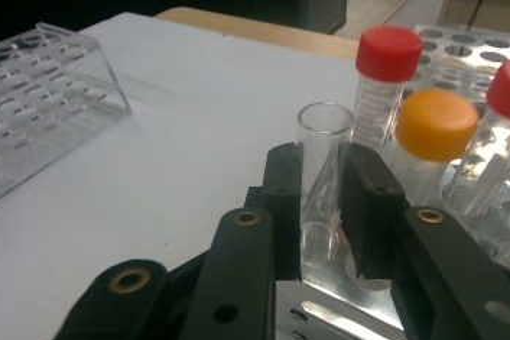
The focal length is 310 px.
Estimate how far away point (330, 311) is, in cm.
11.9
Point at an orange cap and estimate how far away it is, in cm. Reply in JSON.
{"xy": [438, 116], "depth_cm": 8.4}
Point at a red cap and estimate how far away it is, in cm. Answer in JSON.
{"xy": [390, 44], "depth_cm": 10.1}
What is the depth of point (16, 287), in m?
0.187
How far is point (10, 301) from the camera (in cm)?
18.1
